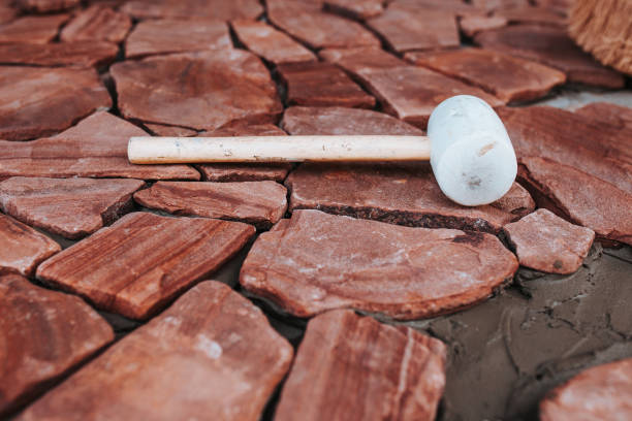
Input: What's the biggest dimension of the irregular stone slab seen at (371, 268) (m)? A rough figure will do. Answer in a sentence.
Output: The span of the irregular stone slab seen at (371, 268) along its longest direction is 0.20 m.
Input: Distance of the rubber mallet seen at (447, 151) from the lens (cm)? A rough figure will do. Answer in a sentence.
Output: Looking through the camera, the rubber mallet seen at (447, 151) is about 52 cm away.
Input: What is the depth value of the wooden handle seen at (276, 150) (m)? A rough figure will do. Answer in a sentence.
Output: The wooden handle seen at (276, 150) lies at roughly 0.57 m from the camera.
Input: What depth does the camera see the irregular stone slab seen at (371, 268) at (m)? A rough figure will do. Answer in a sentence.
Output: The distance from the camera to the irregular stone slab seen at (371, 268) is 0.49 m.
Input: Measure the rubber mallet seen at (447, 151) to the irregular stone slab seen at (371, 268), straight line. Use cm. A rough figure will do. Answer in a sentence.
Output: A straight line from the rubber mallet seen at (447, 151) to the irregular stone slab seen at (371, 268) would be 11 cm long.
